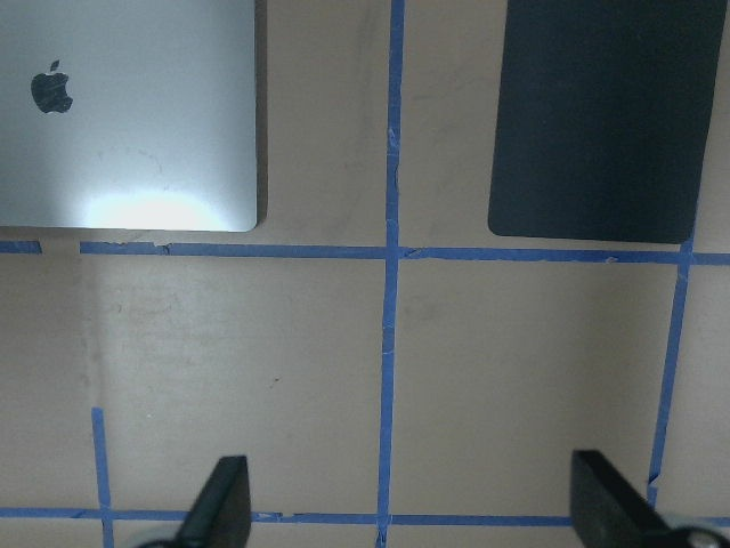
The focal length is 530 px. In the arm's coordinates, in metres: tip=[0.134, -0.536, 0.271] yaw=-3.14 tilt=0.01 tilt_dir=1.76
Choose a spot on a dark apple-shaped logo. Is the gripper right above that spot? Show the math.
Dark apple-shaped logo: pixel (47, 86)
Where the gripper would land: (382, 303)
Offset right in the image ≈ -0.248 m
Offset up in the image ≈ 0.173 m
Image right, in the arm's axes = (cos(yaw), sin(yaw)) = (cos(-3.14), sin(-3.14)) = (-1.000, -0.002)
Image up, in the arm's axes = (-sin(yaw), cos(yaw)) = (0.002, -1.000)
Move = offset right × image right + offset up × image up = -0.248 × (-1.000, -0.002) + 0.173 × (0.002, -1.000) = (0.248, -0.173) m
Target = tip + move = (0.134, -0.536) + (0.248, -0.173) = (0.382, -0.709) m
Distance to move = √(0.248² + (-0.173)²) = 0.302 m
Lined up (within 0.02 m)? 0.302 ≥ 0.02, so no
